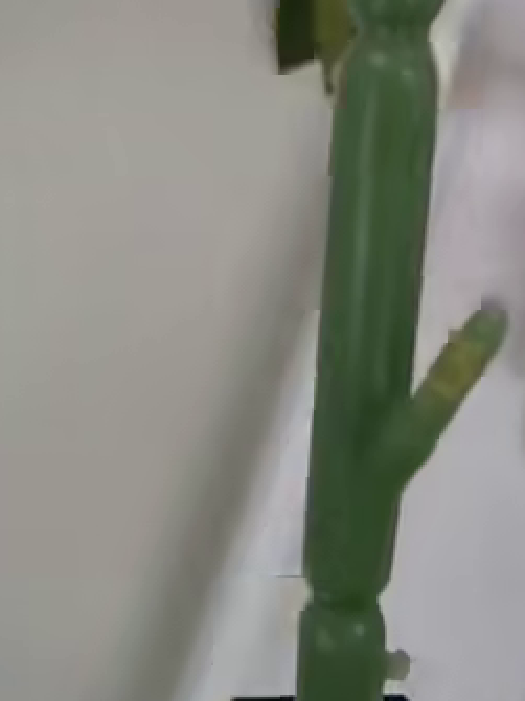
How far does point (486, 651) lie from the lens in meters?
0.282

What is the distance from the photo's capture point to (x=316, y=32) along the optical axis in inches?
11.42

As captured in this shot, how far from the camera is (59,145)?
0.297m

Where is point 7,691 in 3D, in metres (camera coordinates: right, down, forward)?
(-0.090, 0.120, 0.299)

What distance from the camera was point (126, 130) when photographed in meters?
0.296

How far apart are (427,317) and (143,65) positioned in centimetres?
13.7

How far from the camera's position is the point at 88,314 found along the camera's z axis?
297 mm

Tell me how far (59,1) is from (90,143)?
54mm

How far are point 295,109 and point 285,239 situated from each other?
4.7 centimetres

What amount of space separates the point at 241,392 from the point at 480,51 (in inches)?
5.72

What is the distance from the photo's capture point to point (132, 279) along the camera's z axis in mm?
296

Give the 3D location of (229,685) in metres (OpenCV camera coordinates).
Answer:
(-0.011, 0.117, 0.294)

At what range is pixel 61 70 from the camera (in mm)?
297

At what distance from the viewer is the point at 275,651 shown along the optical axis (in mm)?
288

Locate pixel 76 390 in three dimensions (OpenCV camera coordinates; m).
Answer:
(-0.066, 0.014, 0.298)

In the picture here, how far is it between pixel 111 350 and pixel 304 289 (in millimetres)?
72

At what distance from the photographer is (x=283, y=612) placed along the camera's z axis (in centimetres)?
29.0

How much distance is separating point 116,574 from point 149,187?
138 millimetres
